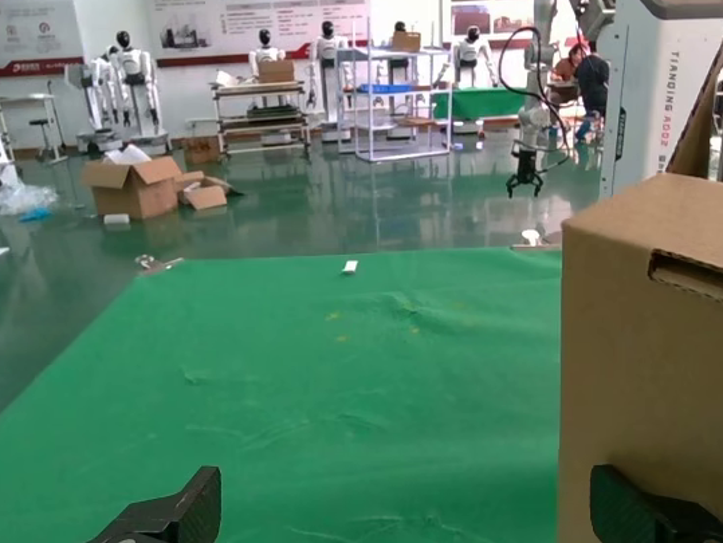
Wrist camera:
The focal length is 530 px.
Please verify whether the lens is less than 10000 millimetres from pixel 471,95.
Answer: Yep.
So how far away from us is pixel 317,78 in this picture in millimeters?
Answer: 5880 millimetres.
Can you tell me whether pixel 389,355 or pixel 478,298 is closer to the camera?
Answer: Pixel 389,355.
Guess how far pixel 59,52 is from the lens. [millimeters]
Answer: 5803 millimetres.
